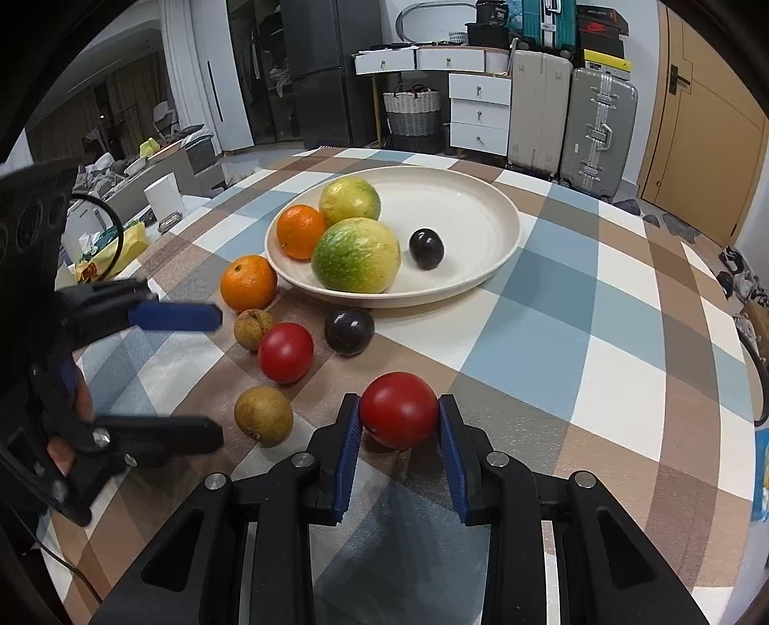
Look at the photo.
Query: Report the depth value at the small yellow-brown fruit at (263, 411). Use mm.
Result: about 114 mm
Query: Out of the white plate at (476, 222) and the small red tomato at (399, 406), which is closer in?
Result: the small red tomato
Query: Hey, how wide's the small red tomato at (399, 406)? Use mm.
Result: about 30 mm
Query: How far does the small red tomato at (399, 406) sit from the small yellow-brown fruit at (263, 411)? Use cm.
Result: about 5.9 cm
